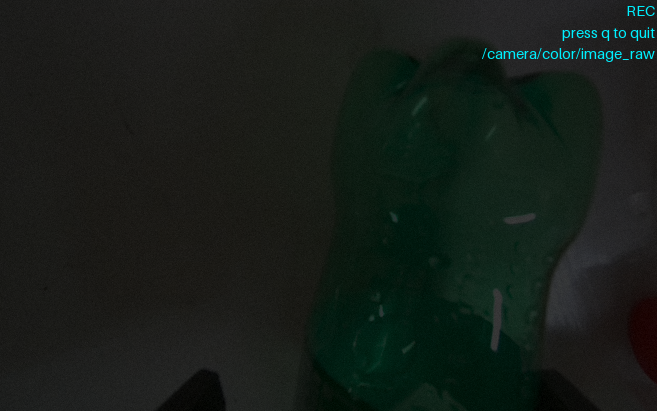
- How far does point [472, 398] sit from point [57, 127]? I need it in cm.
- 13.1 cm
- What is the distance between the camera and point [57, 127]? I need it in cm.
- 11.7 cm
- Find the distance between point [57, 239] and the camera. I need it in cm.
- 12.3 cm
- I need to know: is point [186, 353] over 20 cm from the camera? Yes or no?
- no
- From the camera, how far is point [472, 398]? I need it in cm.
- 6.9 cm
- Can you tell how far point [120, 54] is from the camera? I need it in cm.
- 11.2 cm
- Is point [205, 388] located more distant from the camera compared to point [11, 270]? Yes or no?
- no
